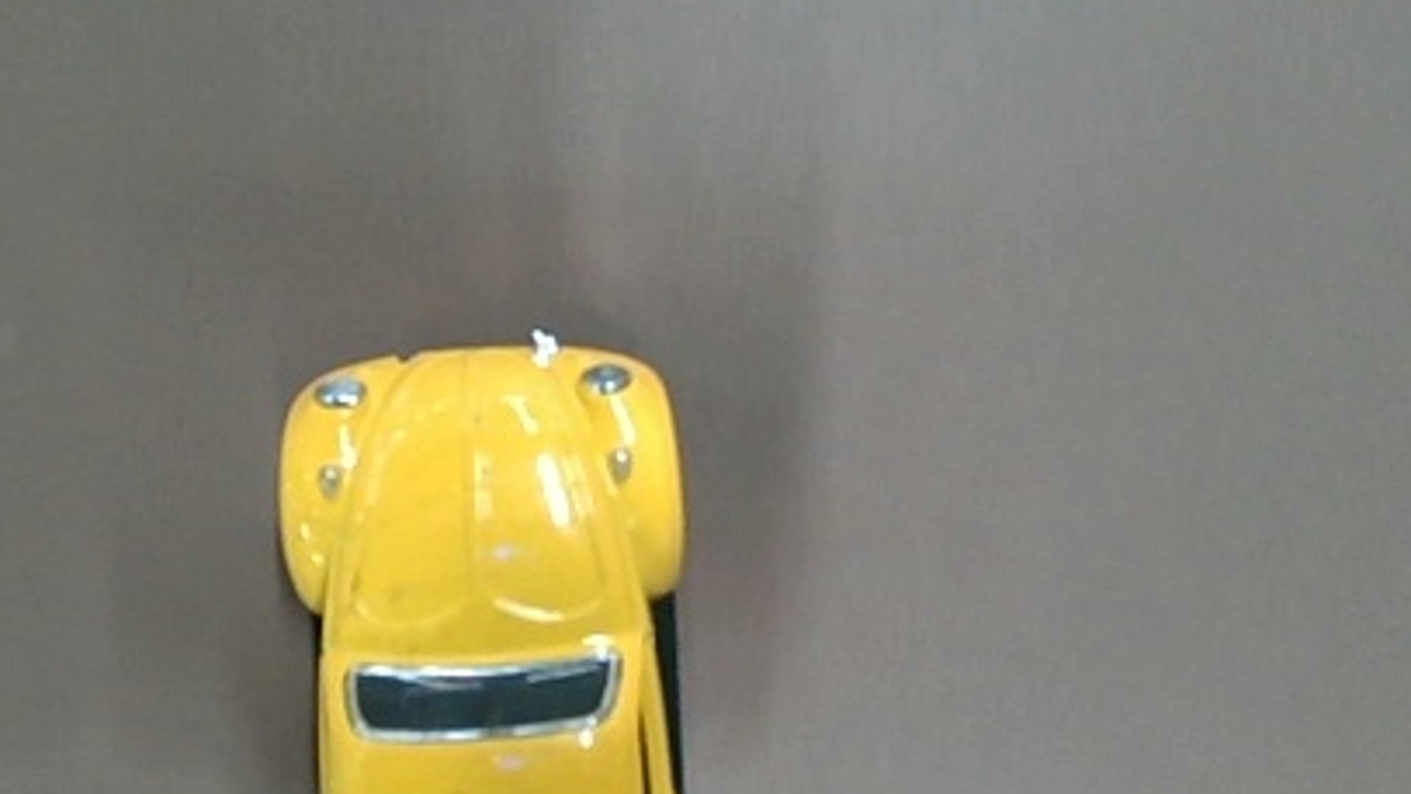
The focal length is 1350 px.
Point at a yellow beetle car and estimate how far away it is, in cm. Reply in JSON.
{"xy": [483, 501], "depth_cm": 13.9}
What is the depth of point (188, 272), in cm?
17.0
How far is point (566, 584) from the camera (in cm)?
13.9
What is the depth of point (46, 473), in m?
0.172
